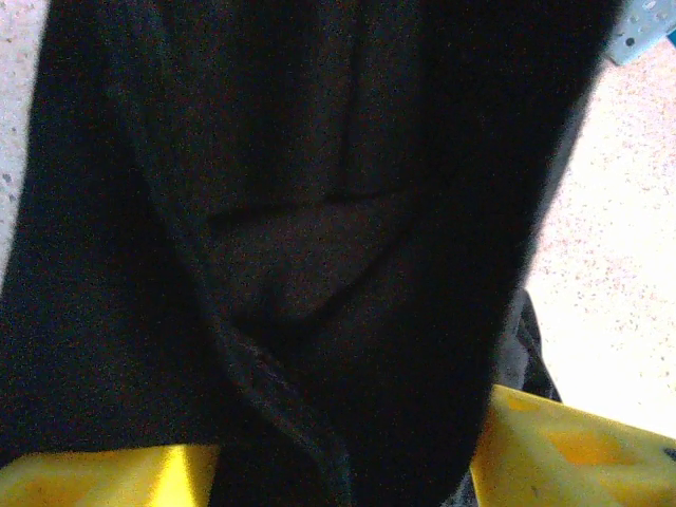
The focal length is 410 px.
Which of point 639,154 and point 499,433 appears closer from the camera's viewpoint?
point 499,433

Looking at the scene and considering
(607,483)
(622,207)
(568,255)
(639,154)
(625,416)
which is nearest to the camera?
(607,483)

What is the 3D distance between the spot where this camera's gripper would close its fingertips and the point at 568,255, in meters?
0.275

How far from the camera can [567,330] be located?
0.279 meters

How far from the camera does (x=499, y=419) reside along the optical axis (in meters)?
0.075

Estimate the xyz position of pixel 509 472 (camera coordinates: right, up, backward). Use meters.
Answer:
(0.030, -0.038, -0.070)

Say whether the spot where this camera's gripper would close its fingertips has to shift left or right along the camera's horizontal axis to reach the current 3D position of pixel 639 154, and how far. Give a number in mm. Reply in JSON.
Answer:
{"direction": "right", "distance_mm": 283}

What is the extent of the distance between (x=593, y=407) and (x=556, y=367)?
35 mm

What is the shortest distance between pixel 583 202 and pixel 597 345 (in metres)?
0.119

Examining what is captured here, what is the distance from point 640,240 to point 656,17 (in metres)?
0.218

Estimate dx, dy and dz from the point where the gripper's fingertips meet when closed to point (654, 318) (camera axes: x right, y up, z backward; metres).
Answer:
(0.240, -0.016, -0.217)

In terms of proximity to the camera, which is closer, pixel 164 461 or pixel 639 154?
pixel 164 461

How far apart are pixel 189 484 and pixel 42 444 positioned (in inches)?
1.00

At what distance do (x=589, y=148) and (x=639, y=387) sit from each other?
0.203 metres

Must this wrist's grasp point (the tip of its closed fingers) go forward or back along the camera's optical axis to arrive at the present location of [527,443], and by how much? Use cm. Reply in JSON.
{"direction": "back", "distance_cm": 2.8}

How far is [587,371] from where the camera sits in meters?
0.272

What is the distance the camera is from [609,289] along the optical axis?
0.306m

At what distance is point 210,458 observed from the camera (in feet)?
0.282

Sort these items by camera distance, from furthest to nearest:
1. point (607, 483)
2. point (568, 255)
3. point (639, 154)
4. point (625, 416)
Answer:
point (639, 154) > point (568, 255) > point (625, 416) > point (607, 483)

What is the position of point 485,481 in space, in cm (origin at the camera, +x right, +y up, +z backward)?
(2.9, -4.5, -8.0)

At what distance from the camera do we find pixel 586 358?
10.84 inches

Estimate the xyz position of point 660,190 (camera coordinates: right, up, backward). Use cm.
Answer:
(29.6, 5.7, -37.3)

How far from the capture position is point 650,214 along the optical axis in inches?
13.98

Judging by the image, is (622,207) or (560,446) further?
(622,207)

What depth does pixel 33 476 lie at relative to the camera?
57mm

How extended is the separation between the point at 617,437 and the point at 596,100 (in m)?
0.424

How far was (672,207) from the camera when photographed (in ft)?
1.213
